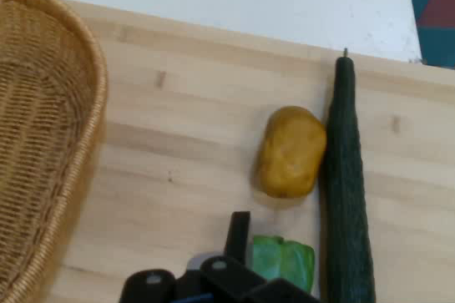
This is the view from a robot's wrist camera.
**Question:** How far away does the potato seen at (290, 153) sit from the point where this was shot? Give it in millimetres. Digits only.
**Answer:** 437

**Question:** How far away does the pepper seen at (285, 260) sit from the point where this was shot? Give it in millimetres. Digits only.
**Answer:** 377

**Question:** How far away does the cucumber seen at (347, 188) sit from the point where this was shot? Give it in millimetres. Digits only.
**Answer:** 439

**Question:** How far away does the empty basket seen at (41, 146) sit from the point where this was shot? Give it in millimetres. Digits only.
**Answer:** 471

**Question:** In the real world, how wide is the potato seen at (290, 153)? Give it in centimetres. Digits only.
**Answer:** 5.6

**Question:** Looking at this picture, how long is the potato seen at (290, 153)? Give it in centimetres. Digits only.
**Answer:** 8.8

